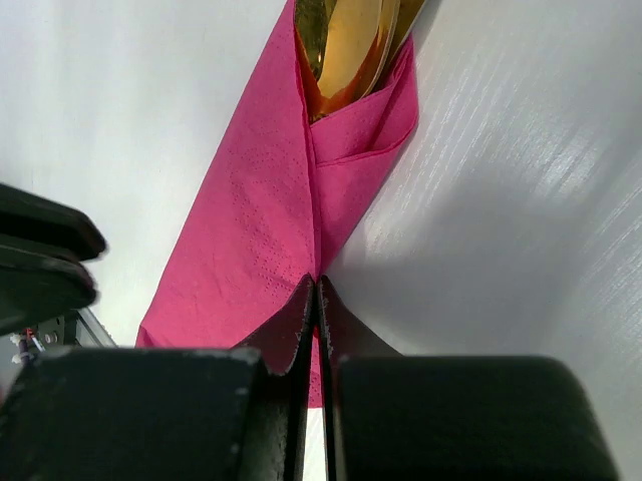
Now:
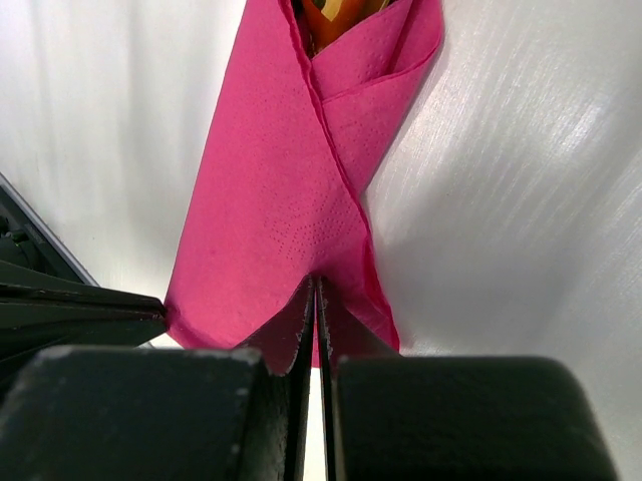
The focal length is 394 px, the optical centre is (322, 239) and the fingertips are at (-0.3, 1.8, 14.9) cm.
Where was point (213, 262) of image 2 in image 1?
[197, 295]
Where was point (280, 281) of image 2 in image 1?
[264, 309]
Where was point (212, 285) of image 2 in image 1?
[194, 316]
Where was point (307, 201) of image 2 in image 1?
[297, 245]
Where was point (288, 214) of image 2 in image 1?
[279, 254]
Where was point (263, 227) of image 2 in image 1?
[252, 266]
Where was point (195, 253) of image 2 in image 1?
[179, 285]
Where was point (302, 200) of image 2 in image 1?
[293, 244]
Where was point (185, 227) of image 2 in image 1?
[170, 261]
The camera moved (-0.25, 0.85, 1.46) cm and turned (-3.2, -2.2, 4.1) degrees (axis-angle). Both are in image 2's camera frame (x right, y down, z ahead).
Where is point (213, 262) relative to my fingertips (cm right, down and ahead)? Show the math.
Same point in image 1: (197, 295)
Lens distortion: small, but there's too little parallax to triangulate reliably
Depth: about 17.1 cm
Right of the camera = (x - centre x) * depth / focal length = (213 - 322) * 17.1 / 394 = -4.7 cm
Down from the camera = (y - centre y) * depth / focal length = (262 - 239) * 17.1 / 394 = 1.0 cm
From the fingertips = (right, down, depth) - fingertips = (-4.7, 1.0, 17.1) - (-0.3, 1.8, 14.9) = (-4.4, -0.8, 2.2) cm
If I closed now, would that point be between the fingertips? no
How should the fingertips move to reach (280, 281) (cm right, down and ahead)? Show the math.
Same point in image 1: (264, 309)
Lens distortion: small
Without the rotation = (264, 309) rotated by (3.2, 2.2, -4.1) degrees = (284, 290)
Disparity in y = 290 - 281 = 9 px, too small to triangulate
Depth: about 15.6 cm
Right of the camera = (x - centre x) * depth / focal length = (280 - 322) * 15.6 / 394 = -1.7 cm
Down from the camera = (y - centre y) * depth / focal length = (281 - 239) * 15.6 / 394 = 1.7 cm
From the fingertips = (right, down, depth) - fingertips = (-1.7, 1.7, 15.6) - (-0.3, 1.8, 14.9) = (-1.4, -0.1, 0.7) cm
If I closed now, would that point be between the fingertips? maybe
